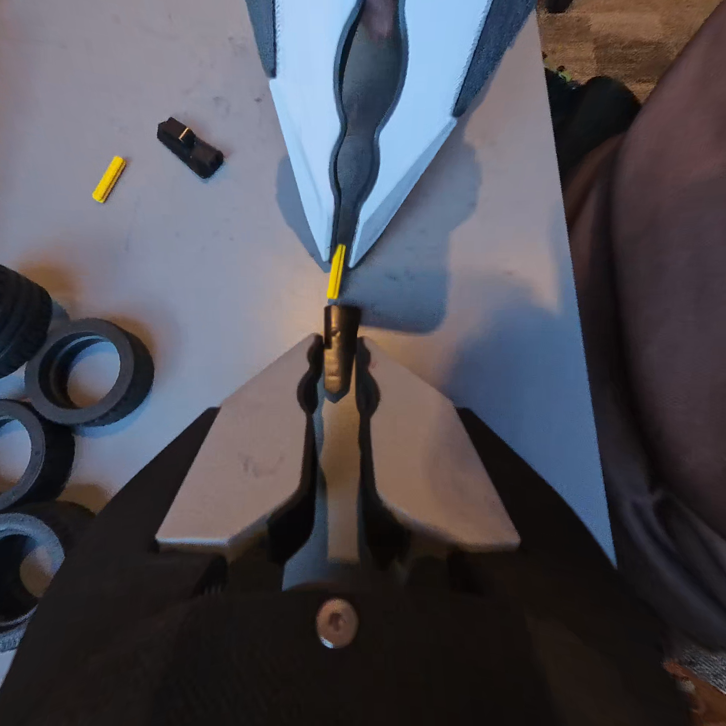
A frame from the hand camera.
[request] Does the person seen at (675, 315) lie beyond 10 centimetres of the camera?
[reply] Yes.
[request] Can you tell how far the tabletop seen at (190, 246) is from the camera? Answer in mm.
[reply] 161 millimetres.
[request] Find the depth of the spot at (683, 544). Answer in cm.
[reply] 15.5 centimetres.
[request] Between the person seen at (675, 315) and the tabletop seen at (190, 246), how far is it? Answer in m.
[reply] 0.201 metres.
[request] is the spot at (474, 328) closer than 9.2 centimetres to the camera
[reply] No.
